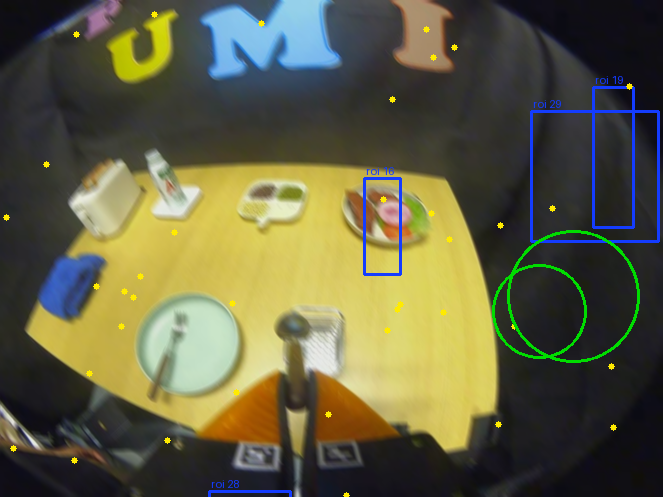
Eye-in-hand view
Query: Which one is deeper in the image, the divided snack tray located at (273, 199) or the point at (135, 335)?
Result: The divided snack tray located at (273, 199)
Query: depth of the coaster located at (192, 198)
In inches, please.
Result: Around 25.6 in
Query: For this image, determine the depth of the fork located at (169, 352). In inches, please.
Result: Around 13.3 in
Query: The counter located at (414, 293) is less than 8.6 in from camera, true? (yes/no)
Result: No
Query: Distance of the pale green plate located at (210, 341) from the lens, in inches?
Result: Around 14.8 in
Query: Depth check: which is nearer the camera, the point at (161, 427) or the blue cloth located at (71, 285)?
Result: The blue cloth located at (71, 285)
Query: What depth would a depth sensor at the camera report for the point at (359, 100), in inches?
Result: Around 22.7 in
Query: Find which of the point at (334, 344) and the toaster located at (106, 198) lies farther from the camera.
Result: The toaster located at (106, 198)
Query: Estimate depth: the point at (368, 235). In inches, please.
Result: Around 20.4 in
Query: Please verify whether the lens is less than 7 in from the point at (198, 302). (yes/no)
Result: No
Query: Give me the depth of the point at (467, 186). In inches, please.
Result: Around 28.5 in
